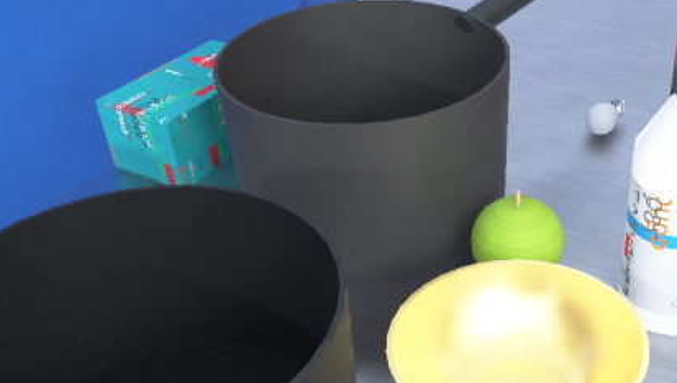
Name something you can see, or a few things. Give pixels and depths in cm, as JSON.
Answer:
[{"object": "bulb", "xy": [604, 117], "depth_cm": 70.5}]

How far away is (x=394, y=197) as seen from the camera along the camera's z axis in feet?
1.84

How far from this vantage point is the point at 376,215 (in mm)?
568

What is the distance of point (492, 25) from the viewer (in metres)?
0.67

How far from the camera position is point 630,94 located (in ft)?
2.55
